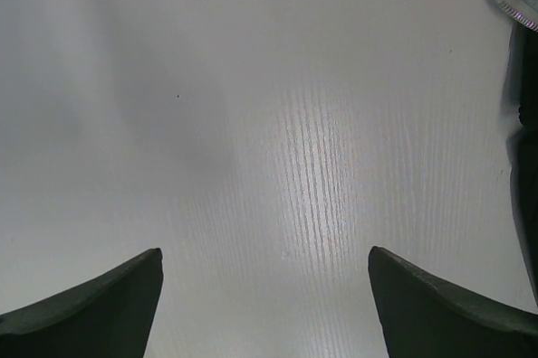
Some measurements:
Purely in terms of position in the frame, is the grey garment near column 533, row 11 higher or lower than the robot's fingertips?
higher
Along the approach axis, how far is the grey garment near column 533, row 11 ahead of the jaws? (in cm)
16.7 centimeters
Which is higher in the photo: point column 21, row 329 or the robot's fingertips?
the robot's fingertips
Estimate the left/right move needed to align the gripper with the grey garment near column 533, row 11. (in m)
0.176 meters to the right
